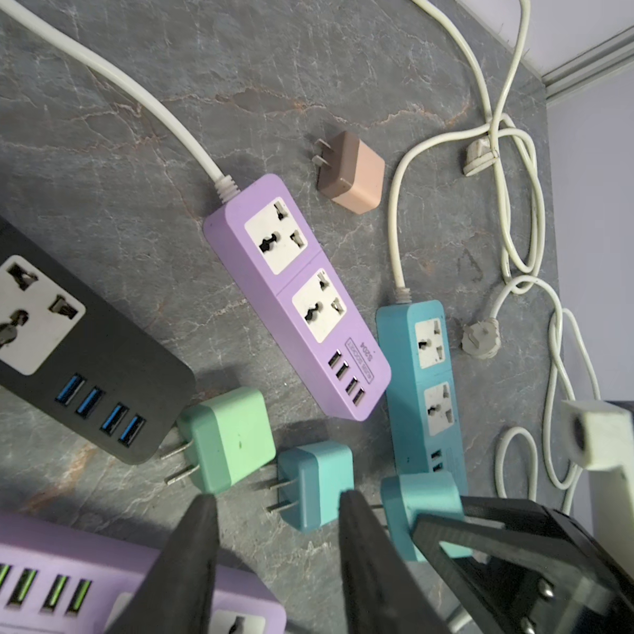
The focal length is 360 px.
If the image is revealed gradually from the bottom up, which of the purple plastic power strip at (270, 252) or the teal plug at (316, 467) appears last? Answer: the purple plastic power strip
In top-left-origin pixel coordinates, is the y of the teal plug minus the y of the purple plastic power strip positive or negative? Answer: positive
